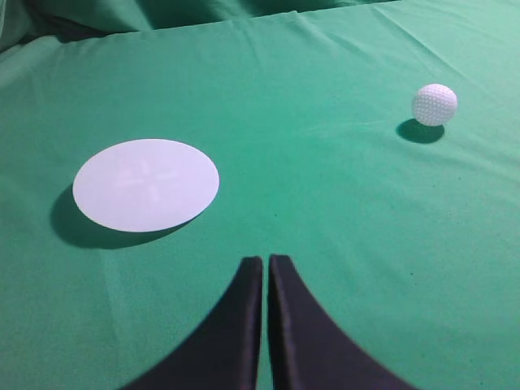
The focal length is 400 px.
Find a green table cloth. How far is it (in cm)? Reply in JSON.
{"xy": [394, 221], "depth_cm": 28.7}
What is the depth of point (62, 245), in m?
0.279
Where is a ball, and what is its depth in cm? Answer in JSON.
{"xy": [434, 105], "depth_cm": 35.0}
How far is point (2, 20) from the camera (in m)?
0.487
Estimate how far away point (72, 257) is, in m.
0.271
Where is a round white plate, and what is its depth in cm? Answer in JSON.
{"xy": [141, 186], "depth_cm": 32.1}
